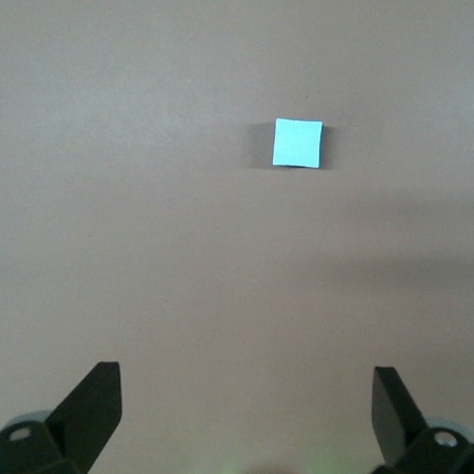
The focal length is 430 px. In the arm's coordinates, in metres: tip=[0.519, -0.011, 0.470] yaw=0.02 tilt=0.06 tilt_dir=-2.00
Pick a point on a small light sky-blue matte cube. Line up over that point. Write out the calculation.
Small light sky-blue matte cube: pixel (296, 147)
Where the gripper would land: (275, 225)
Error right in the image: about 0.031 m
Error up in the image: about 0.109 m
Image right, in the arm's axes = (cos(yaw), sin(yaw)) = (cos(0.02), sin(0.02)) = (1.000, 0.020)
Image up, in the arm's axes = (-sin(yaw), cos(yaw)) = (-0.020, 1.000)
Move = error right * image right + error up * image up = 0.031 * (1.000, 0.020) + 0.109 * (-0.020, 1.000) = (0.029, 0.110) m
Goal = tip + move = (0.519, -0.011) + (0.029, 0.110) = (0.548, 0.099) m
Length of the move = sqrt(0.029^2 + 0.110^2) = 0.114 m
Lined up before moving (within 0.02 m)? 0.114 >= 0.02, so no
